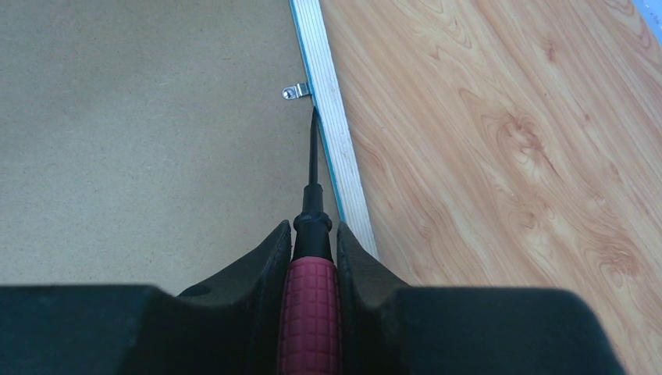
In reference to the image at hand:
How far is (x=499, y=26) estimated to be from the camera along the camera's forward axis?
24.1 centimetres

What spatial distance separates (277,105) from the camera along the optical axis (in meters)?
0.20

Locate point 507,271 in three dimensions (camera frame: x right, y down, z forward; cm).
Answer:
(12.4, 5.9, 23.0)

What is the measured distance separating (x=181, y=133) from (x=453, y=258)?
187 millimetres

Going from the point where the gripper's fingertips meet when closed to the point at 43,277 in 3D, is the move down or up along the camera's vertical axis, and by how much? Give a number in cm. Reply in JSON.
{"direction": "down", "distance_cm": 2.8}

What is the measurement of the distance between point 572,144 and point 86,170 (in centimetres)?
31.9

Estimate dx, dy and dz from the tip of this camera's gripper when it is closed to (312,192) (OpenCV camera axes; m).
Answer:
(-0.001, -0.016, 0.006)

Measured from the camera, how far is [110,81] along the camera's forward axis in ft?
0.60

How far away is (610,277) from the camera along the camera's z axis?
0.24m

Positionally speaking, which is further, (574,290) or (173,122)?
(574,290)

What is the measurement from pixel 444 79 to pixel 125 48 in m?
0.20

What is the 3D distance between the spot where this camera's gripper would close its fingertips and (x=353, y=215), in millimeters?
59

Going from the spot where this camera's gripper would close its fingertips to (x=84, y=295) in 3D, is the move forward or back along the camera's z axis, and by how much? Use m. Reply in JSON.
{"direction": "back", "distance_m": 0.115}

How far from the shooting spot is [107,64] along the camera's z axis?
183mm

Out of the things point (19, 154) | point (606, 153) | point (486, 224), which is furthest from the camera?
point (606, 153)

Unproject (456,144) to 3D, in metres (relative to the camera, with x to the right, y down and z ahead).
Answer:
(0.088, -0.028, 0.229)

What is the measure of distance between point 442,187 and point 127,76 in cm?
20.2

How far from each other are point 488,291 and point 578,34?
30.7 cm

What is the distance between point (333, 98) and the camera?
20.4cm

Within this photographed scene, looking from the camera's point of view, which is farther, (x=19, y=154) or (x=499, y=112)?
(x=499, y=112)

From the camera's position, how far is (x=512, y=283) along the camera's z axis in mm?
231

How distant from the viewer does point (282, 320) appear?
0.11m

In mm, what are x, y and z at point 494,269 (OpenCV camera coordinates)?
(114, 57, 229)

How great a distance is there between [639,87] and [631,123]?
30mm

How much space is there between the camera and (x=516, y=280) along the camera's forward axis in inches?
9.11

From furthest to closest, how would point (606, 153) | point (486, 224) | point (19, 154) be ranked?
1. point (606, 153)
2. point (486, 224)
3. point (19, 154)
